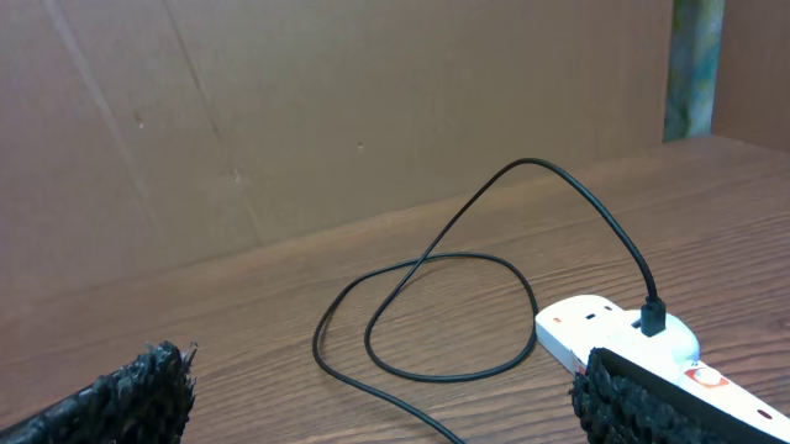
Determine the axial distance between the fingertips and the black plug at column 654, row 308.

12.4 cm

What left-right shift would put the TCP in line with the black plug at column 654, row 308?

right by 15.7 cm

